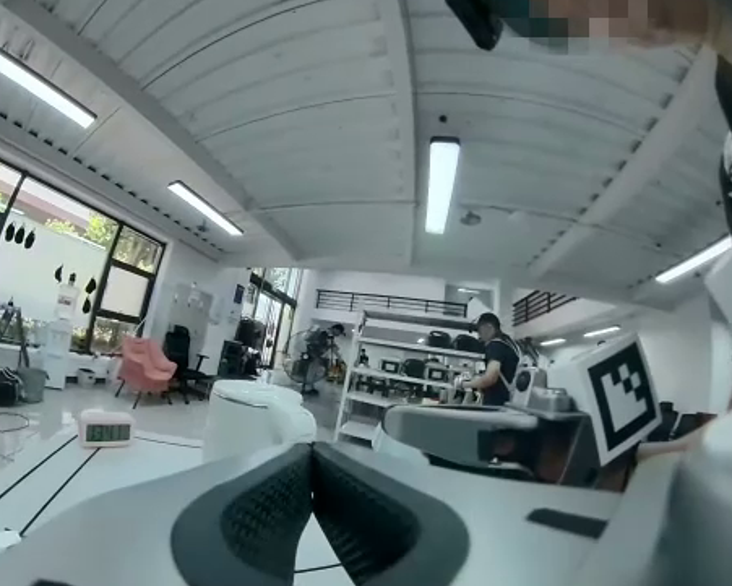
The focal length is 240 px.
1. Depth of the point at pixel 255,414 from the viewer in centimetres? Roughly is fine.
25
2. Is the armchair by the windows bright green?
No, the armchair by the windows is pink.
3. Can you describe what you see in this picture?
Beyond your dark gripper fingers is a bright workshop with a white object and a small digital clock on a white surface, a pink chair near the windows, a person in a dark cap by some metal shelves, and long lights on the ceiling.
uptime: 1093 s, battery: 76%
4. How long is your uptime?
My uptime is 1093 s.
